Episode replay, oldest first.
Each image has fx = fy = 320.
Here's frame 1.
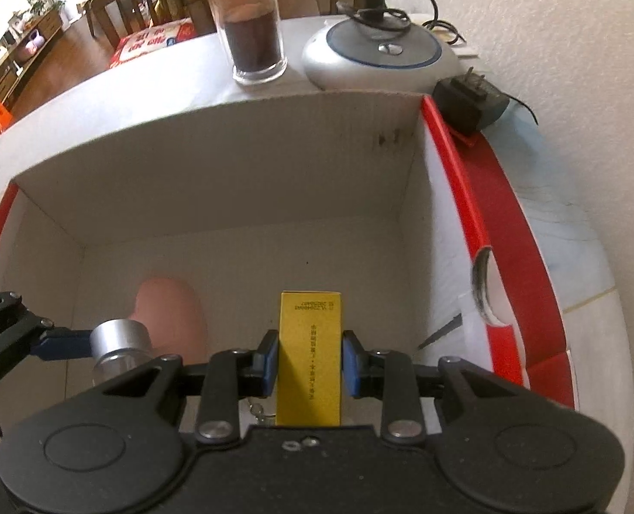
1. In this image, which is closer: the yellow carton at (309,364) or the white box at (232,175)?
the yellow carton
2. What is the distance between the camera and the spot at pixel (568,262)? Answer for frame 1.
approx. 216 millimeters
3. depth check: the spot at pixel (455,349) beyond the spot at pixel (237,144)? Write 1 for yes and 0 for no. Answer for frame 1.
0
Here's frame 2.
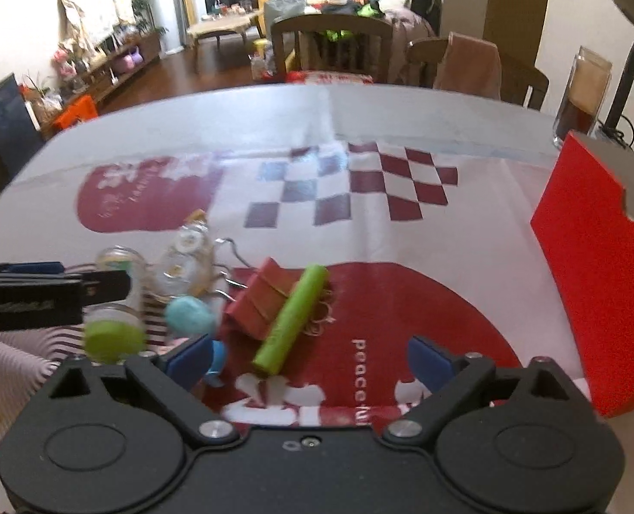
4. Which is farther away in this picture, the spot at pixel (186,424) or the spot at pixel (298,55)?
the spot at pixel (298,55)
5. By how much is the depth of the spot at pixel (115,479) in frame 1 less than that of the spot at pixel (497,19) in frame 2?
1277 millimeters
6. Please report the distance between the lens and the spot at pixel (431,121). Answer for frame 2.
approx. 394 millimeters
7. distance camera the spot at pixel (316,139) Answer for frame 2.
approx. 360 millimeters
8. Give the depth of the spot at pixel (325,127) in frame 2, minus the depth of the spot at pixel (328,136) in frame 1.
211 millimeters
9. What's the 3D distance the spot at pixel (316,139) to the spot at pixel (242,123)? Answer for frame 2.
approx. 111 millimeters
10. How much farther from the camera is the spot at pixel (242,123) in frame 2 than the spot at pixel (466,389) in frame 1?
328 millimeters
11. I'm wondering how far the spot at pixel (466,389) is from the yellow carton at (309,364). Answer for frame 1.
approx. 74 millimeters
